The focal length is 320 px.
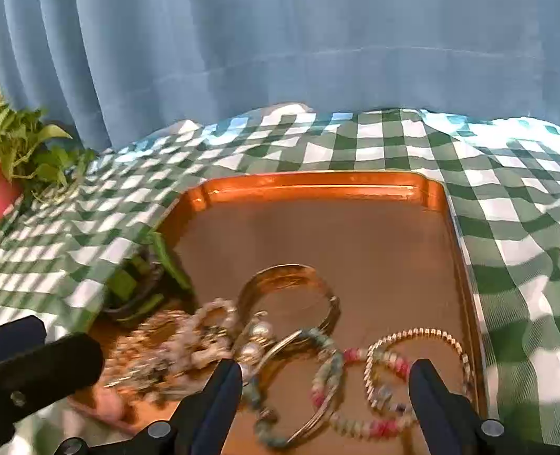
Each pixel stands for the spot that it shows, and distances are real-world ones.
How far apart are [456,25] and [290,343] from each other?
0.403m

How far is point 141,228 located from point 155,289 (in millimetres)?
132

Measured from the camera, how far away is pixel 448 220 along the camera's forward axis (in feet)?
0.723

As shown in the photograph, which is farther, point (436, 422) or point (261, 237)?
point (261, 237)

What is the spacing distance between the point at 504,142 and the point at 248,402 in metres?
0.425

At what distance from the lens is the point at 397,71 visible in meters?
0.370

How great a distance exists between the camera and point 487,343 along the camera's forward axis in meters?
0.136

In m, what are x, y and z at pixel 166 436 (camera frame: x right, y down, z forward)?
(-0.031, 0.051, 0.067)

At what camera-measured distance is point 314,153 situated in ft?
1.219

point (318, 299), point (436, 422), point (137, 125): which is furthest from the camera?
point (137, 125)

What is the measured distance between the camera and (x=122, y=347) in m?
0.194

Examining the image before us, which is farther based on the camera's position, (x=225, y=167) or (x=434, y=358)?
(x=225, y=167)

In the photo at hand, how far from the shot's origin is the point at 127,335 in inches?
7.91

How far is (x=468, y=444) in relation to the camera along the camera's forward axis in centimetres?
5.4

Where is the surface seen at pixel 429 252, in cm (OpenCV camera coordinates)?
(10.5, 1.6, 20.9)

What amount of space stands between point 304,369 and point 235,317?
0.057 m

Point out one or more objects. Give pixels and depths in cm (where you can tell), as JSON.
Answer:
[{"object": "gold bangle", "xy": [287, 281]}, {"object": "copper tray", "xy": [312, 187], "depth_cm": 30.5}]

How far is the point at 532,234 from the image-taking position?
192mm
